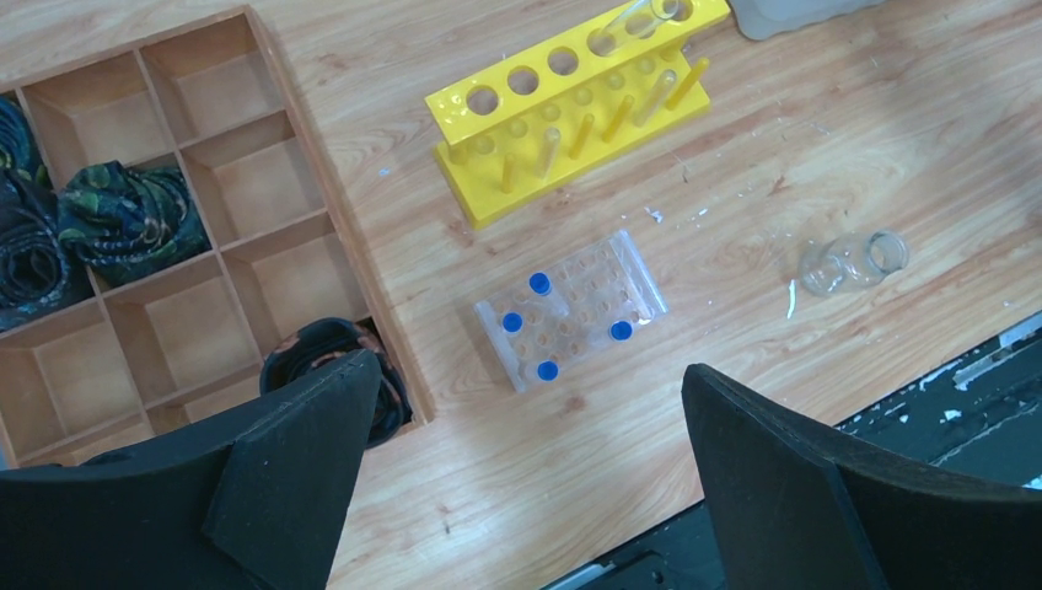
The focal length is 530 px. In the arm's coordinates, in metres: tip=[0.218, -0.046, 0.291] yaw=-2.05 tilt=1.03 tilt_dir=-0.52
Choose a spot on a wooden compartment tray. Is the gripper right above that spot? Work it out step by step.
Wooden compartment tray: at (139, 361)
Going straight down, the gripper lands at: (508, 378)
Error right in the image ~ -0.264 m
Error up in the image ~ 0.006 m
Image right, in the arm's axes = (cos(yaw), sin(yaw)) = (cos(-2.05), sin(-2.05)) = (-0.461, -0.887)
Image up, in the arm's axes = (-sin(yaw), cos(yaw)) = (0.887, -0.461)
Move = error right * image right + error up * image up = -0.264 * (-0.461, -0.887) + 0.006 * (0.887, -0.461) = (0.127, 0.231) m
Target = tip + move = (0.218, -0.046) + (0.127, 0.231) = (0.345, 0.185) m
Distance to move = sqrt(0.127**2 + 0.231**2) = 0.264 m
Lined up (within 0.02 m)? 0.264 >= 0.02, so no
